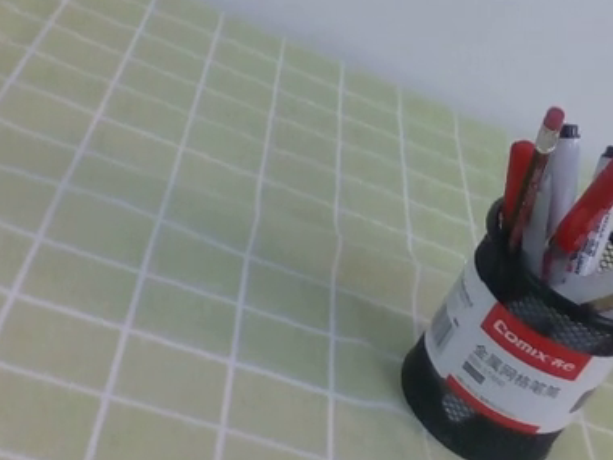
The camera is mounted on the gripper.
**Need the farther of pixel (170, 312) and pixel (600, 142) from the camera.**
Pixel (600, 142)

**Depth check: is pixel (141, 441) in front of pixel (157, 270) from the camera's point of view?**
Yes

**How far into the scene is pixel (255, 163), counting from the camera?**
0.579 m

